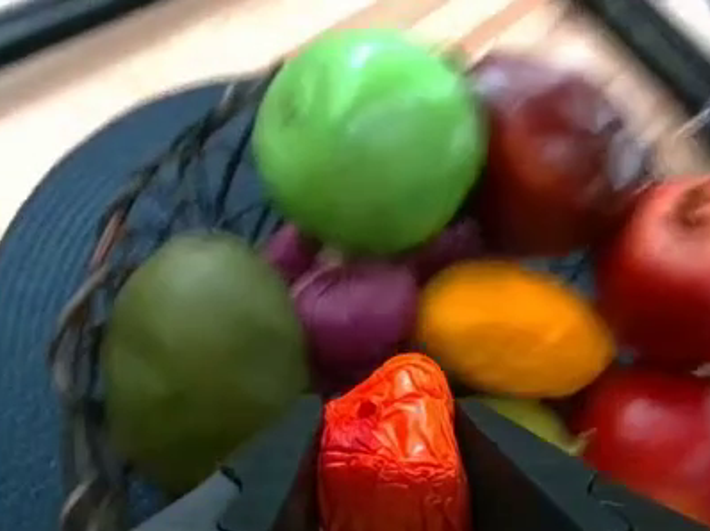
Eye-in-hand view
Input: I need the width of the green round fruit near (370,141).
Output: 7.9 cm.
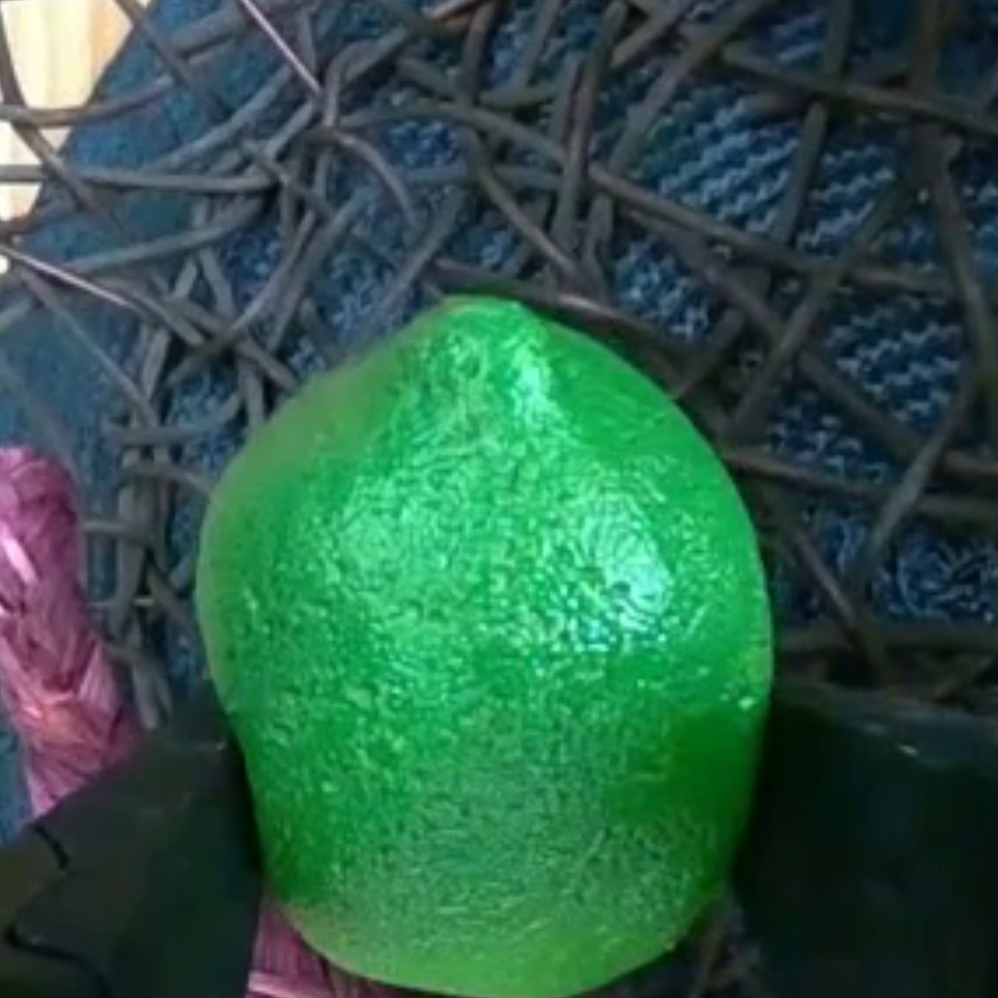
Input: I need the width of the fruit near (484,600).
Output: 4.4 cm.
